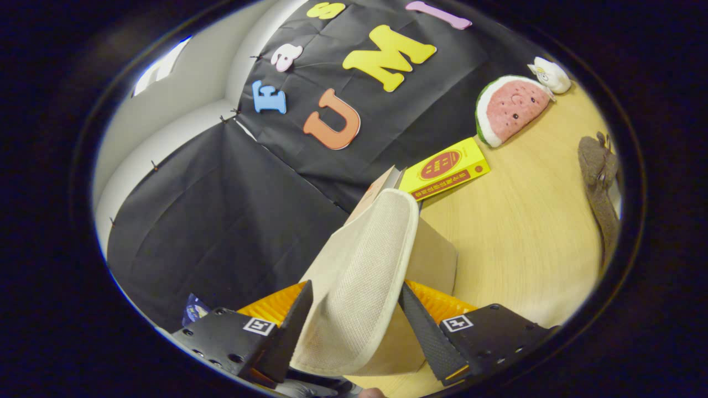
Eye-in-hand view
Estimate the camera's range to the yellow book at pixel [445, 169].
The depth is 42.7 cm.
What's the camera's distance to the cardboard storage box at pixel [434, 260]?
20.4 cm, roughly.
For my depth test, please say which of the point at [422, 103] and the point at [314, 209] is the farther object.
The point at [314, 209] is the more distant one.
